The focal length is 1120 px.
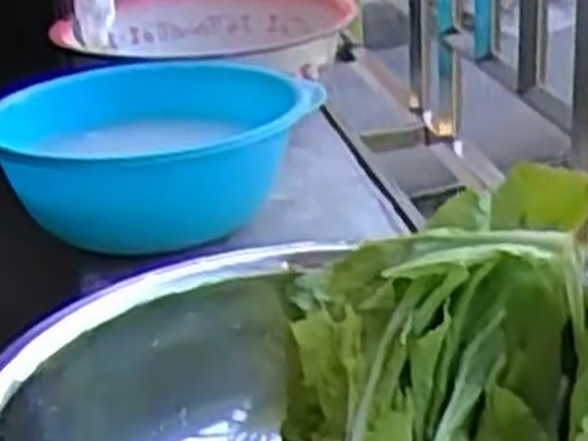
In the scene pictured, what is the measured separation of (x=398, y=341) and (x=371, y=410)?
0.117ft

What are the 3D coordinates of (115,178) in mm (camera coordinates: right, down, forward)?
(-130, -31, 814)

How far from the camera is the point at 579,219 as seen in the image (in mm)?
584

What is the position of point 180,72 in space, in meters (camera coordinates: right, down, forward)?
(-0.103, -0.133, 1.011)

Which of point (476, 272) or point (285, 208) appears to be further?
point (285, 208)

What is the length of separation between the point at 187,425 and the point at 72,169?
0.274 m

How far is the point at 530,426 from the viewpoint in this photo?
542 millimetres

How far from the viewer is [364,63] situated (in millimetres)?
1281

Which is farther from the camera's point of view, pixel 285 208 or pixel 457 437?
pixel 285 208

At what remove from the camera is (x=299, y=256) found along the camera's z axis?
0.634 m

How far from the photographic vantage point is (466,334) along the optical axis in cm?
54.4

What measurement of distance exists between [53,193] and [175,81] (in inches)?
8.36

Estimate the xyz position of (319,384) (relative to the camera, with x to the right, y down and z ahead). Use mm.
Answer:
(14, 88, 595)

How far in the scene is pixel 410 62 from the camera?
1362 mm

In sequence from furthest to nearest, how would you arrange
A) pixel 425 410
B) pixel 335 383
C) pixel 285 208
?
1. pixel 285 208
2. pixel 335 383
3. pixel 425 410

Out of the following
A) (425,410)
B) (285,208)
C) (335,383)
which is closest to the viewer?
(425,410)

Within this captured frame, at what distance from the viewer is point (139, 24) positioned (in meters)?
1.305

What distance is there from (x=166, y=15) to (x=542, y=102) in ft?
1.914

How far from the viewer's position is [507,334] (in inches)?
21.83

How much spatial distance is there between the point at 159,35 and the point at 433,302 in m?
0.847

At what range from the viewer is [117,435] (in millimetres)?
582

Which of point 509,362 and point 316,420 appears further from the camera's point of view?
point 316,420

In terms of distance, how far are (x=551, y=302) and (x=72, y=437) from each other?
251 mm
